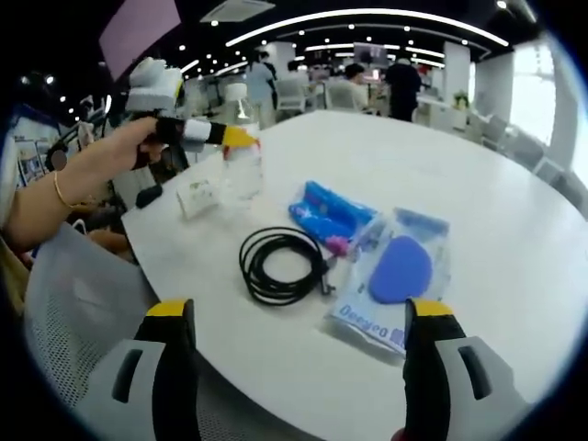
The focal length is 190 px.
What's the range from the camera to the point at (292, 94)? Roughly is fine.
2.5m
What's the length of the vector from the point at (292, 94) to the point at (359, 224)? Roughly is fine.
2.9m
depth of the point at (344, 84)
Roughly is fine.
1.9m
